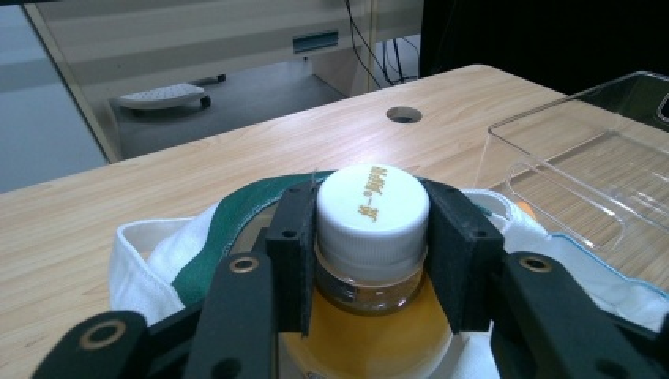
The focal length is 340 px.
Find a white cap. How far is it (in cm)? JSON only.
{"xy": [373, 202], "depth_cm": 8.9}
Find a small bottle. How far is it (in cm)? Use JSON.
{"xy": [379, 333], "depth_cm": 8.5}
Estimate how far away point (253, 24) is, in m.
1.304
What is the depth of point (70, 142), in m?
1.183
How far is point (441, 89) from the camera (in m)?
0.537
